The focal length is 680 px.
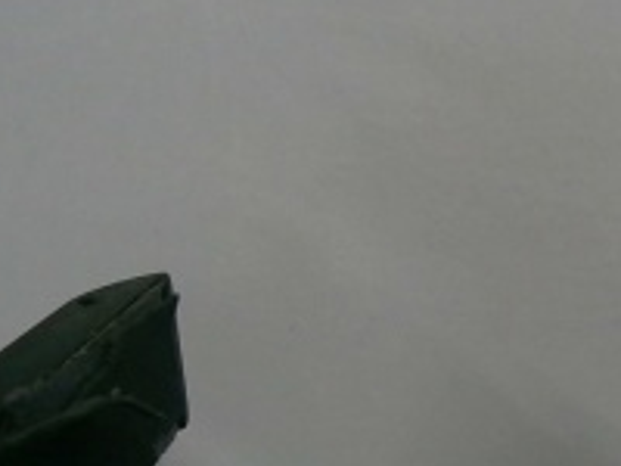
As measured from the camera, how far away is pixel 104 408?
0.246 feet

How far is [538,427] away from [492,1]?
4.69 inches

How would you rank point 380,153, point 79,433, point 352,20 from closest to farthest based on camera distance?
point 79,433
point 380,153
point 352,20

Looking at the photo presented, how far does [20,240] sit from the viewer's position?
6.97 inches

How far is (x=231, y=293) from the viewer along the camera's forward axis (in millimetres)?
162

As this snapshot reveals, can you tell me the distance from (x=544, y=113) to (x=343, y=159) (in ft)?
0.17

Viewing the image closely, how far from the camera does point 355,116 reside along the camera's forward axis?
0.18 m

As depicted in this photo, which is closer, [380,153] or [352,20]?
[380,153]

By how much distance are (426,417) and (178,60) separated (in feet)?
0.38

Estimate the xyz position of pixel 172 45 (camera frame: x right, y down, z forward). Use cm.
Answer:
(-3.6, -5.1, 19.8)

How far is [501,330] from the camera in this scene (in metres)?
0.15

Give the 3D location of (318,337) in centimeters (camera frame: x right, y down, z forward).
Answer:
(0.2, 2.4, 15.4)

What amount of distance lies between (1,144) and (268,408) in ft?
0.33

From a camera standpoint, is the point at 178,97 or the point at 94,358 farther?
the point at 178,97

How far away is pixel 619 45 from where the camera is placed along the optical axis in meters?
0.17

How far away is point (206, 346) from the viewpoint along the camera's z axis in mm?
158

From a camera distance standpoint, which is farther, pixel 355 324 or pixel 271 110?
pixel 271 110

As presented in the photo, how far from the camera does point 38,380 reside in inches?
2.72

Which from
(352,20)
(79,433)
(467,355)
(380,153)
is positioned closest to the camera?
(79,433)

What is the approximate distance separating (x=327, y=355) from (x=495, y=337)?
3.8 centimetres

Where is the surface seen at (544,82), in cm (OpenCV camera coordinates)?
(6.2, -4.0, 17.3)

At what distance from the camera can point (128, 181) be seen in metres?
0.18
